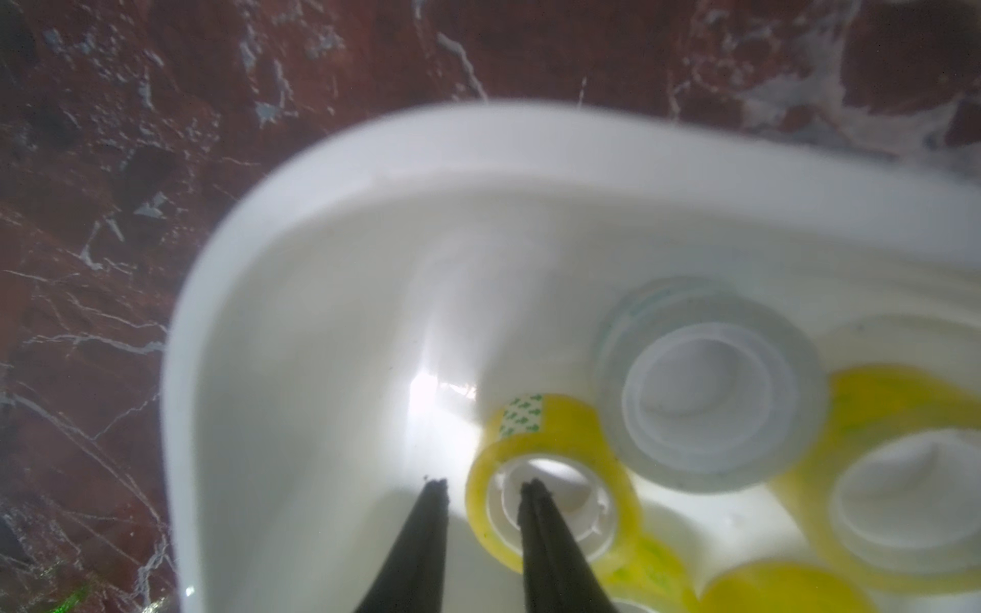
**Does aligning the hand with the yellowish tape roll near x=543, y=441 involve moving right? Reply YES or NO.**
YES

